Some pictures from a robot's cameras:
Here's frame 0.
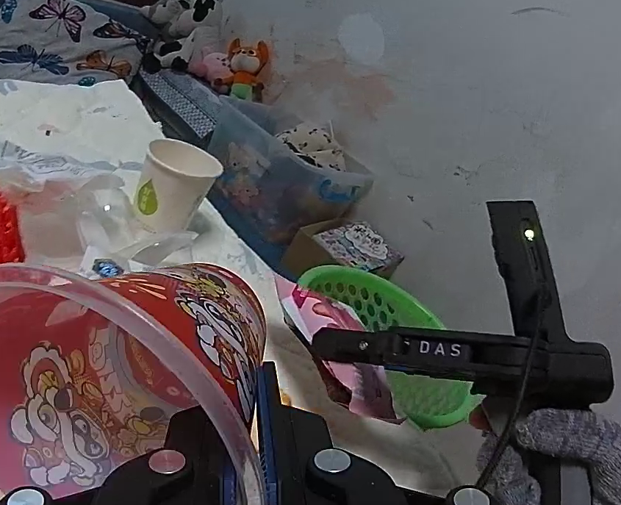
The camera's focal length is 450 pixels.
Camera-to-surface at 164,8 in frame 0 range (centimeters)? 158.0cm.
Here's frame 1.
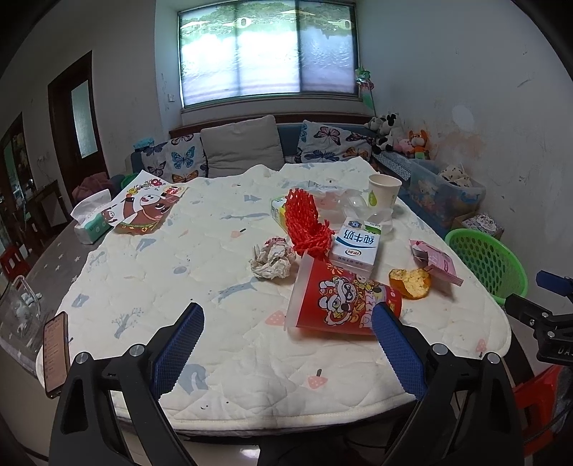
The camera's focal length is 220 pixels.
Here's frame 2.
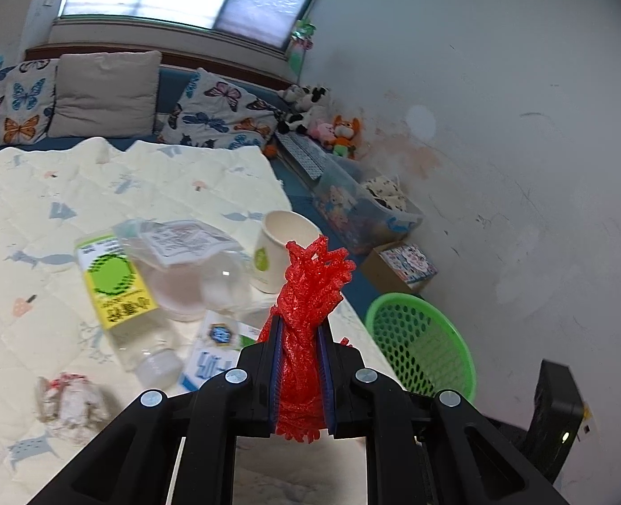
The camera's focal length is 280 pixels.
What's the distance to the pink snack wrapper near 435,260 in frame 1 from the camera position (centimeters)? 24.2cm.
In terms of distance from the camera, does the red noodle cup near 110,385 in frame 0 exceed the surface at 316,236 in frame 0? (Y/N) N.
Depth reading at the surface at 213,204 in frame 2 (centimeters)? 41.7cm.
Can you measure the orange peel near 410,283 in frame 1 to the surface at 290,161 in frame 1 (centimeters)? 157.5cm.
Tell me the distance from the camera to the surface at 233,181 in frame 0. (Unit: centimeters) 123.9cm.
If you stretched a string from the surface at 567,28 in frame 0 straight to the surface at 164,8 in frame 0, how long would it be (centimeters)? 147.1cm.
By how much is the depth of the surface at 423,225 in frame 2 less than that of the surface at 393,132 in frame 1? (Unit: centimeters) 30.7cm.
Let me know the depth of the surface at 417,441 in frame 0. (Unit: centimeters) 35.8cm.
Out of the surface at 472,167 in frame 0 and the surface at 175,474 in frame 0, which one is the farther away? The surface at 472,167 in frame 0.
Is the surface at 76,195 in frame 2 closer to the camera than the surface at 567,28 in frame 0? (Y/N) Y.
